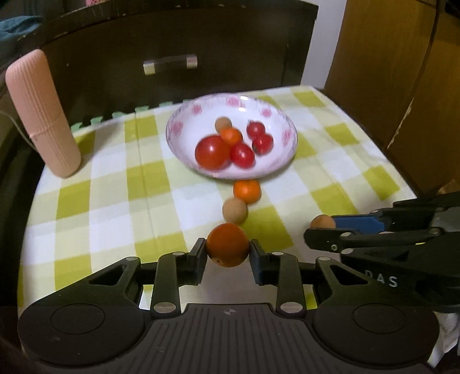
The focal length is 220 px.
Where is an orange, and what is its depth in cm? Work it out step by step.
Pixel: (227, 243)
Opposite edges: (210, 231), (245, 258)
Size in pixels = √((245 - 210)² + (258 - 231)²) = 44 px
Real size ≈ 3.0 cm
Distance = focal length × real size / size in pixels = 220 × 3.0 / 44 = 15.0 cm
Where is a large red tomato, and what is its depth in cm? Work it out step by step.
Pixel: (211, 151)
Opposite edges: (194, 152), (230, 152)
Size in pixels = 230 - 194 = 36 px
Real size ≈ 4.1 cm
Distance = focal length × real size / size in pixels = 220 × 4.1 / 36 = 25.1 cm
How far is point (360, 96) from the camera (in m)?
0.67
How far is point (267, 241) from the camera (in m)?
0.22
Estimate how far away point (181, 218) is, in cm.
23.1
